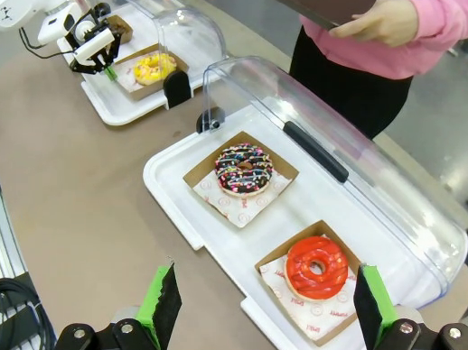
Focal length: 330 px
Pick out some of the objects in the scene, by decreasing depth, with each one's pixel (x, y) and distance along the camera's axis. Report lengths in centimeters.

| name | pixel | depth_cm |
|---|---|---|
| brown cardboard tray | [116, 21] | 76.9 |
| yellow frosted donut | [152, 69] | 63.9 |
| brown cardboard tray | [144, 91] | 62.2 |
| white tray | [112, 105] | 61.9 |
| clear plastic cover | [192, 39] | 56.9 |
| chocolate sprinkle donut | [240, 169] | 51.7 |
| brown cardboard tray | [321, 227] | 48.1 |
| red frosted donut | [316, 268] | 45.1 |
| clear plastic cover | [231, 86] | 42.1 |

